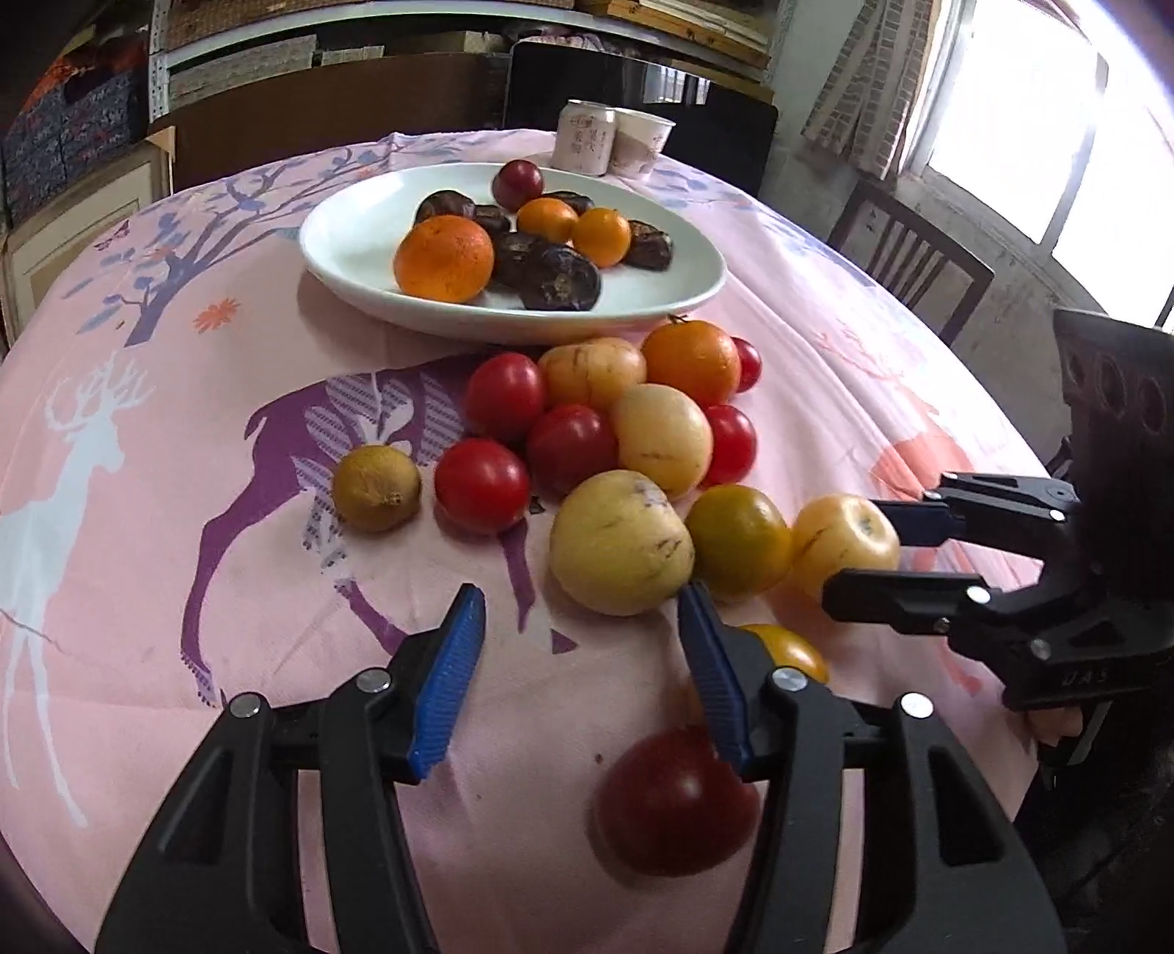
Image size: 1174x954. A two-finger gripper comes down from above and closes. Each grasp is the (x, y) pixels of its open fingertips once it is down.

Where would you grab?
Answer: [[368, 594], [395, 426]]

